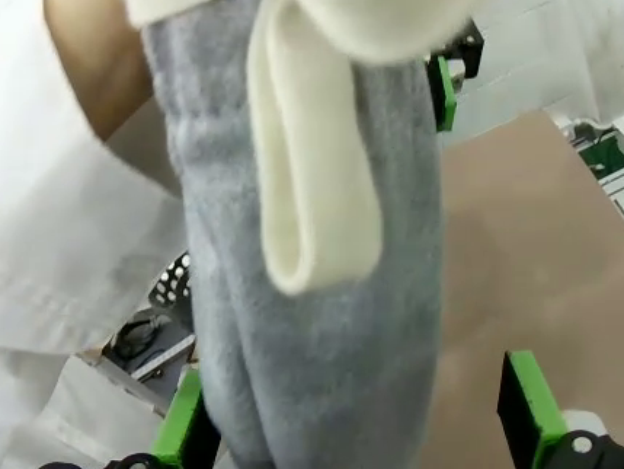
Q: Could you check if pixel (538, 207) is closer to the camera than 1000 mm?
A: Yes
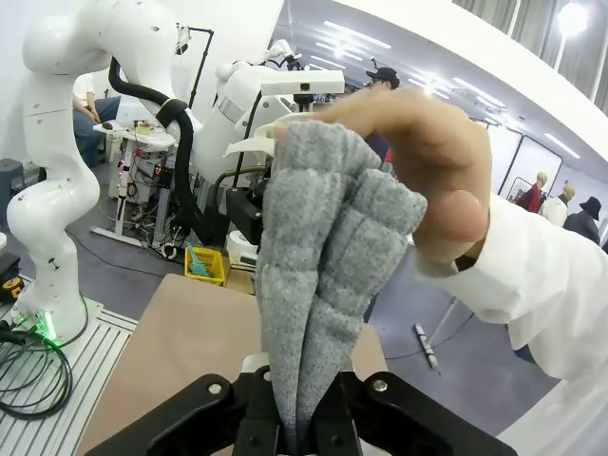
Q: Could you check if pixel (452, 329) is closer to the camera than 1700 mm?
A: No
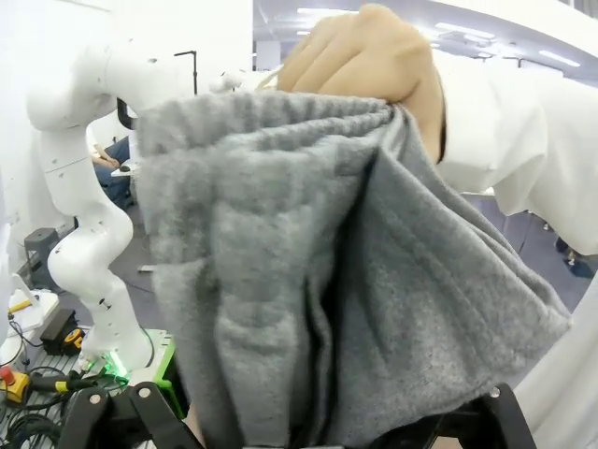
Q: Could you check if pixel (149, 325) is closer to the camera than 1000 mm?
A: No
